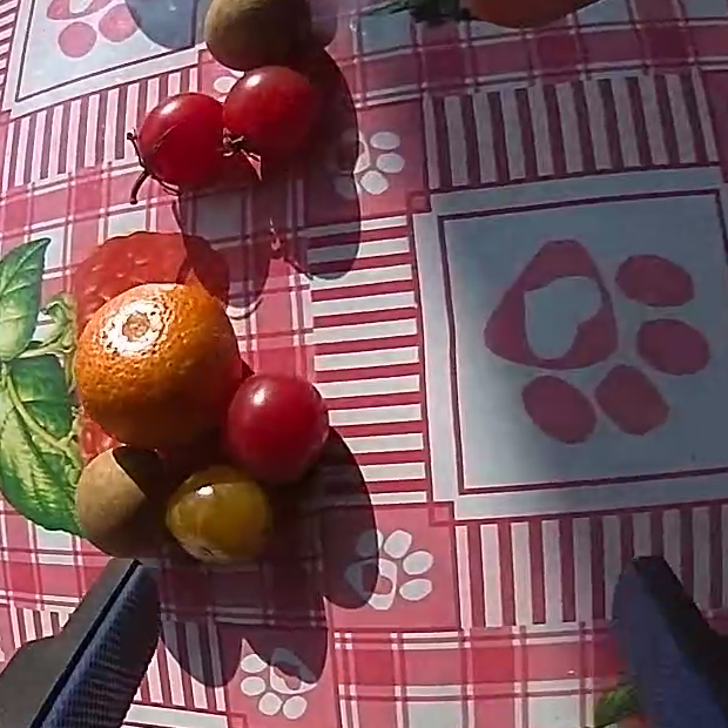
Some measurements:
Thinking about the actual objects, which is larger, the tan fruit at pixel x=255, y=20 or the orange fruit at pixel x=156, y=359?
The orange fruit.

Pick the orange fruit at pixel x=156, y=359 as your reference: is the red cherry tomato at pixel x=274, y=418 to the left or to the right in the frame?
Right.

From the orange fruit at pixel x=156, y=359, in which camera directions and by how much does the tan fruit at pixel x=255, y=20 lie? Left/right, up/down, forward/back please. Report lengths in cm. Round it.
Right by 2 cm; up by 8 cm; forward by 1 cm.

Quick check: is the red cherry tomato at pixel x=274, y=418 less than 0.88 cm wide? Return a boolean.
False

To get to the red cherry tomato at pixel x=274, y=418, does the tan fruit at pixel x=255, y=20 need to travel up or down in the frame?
Down.

